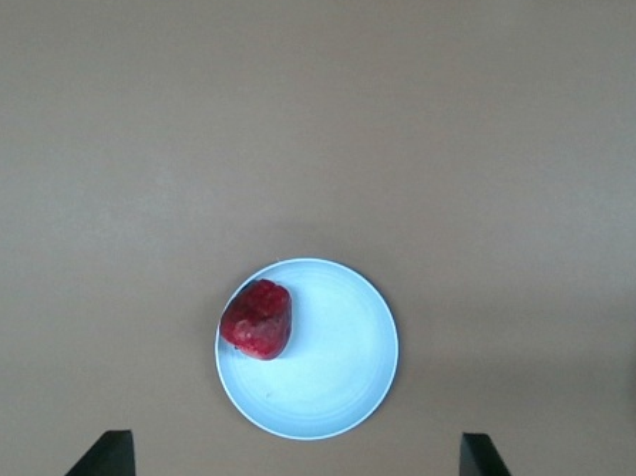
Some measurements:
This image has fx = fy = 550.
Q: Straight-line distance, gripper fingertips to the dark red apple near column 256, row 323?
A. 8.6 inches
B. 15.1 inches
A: B.
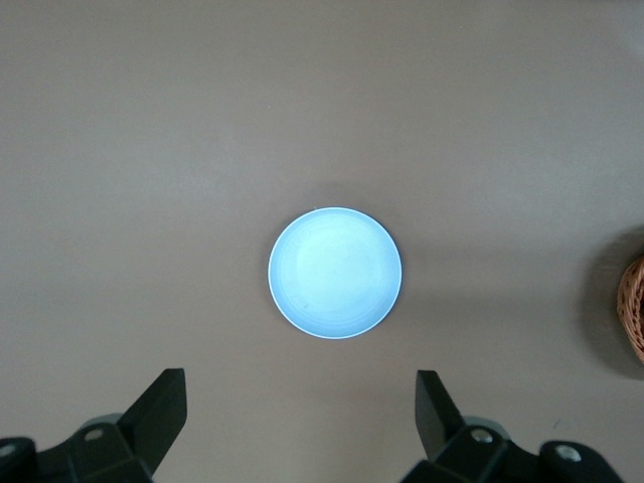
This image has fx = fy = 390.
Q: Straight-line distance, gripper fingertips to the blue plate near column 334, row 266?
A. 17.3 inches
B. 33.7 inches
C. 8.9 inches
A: A.
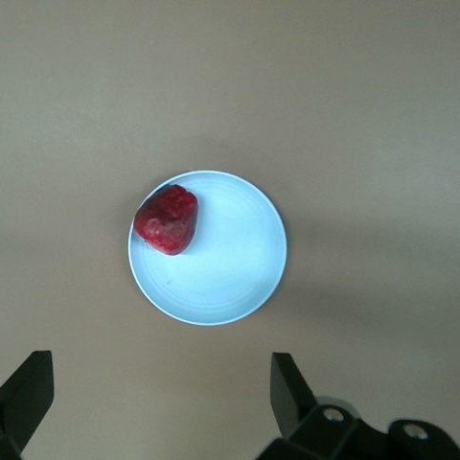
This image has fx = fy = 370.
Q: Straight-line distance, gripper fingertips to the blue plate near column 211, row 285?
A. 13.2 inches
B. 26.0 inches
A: A.
